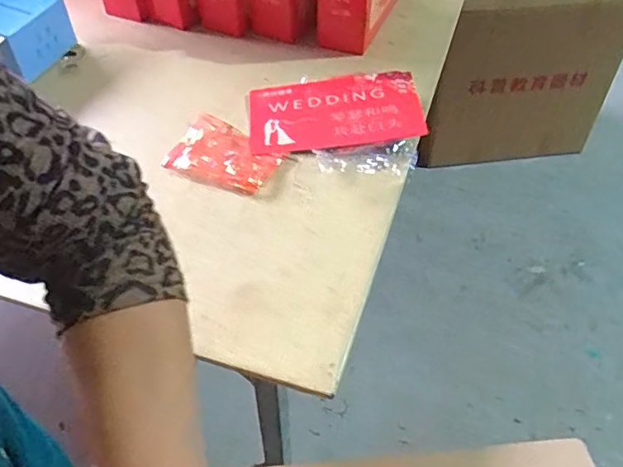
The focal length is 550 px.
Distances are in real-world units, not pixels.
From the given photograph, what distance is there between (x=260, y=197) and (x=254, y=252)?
0.402ft

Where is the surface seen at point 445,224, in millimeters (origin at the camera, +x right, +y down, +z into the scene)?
(451, -29, 1857)

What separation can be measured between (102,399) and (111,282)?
0.07 metres

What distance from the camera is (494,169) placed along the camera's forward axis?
6.705ft

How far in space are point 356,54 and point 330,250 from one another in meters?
0.59

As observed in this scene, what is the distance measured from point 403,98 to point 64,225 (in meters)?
0.83

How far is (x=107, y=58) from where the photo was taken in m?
1.25

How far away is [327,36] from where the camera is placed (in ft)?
4.08

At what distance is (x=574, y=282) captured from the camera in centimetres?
168.9

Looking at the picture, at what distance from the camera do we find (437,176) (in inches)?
79.45

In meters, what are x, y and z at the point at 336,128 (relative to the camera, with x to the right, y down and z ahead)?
(0.047, -0.198, 1.036)

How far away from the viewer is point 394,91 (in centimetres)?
106.4

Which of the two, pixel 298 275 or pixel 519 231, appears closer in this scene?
pixel 298 275

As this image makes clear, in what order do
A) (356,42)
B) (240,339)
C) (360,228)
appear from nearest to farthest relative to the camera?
(240,339), (360,228), (356,42)

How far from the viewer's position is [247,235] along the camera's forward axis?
855 mm

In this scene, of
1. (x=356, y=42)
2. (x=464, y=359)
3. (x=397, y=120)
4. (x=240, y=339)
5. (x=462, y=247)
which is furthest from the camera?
(x=462, y=247)

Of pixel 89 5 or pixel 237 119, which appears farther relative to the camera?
pixel 89 5

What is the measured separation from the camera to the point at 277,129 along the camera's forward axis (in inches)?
40.61

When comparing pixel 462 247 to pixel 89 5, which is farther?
pixel 462 247

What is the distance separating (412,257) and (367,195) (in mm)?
874

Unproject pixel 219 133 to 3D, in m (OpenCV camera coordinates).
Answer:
(-0.169, -0.184, 1.015)

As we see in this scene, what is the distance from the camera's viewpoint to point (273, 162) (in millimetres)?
975

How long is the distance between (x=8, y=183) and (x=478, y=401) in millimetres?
1355
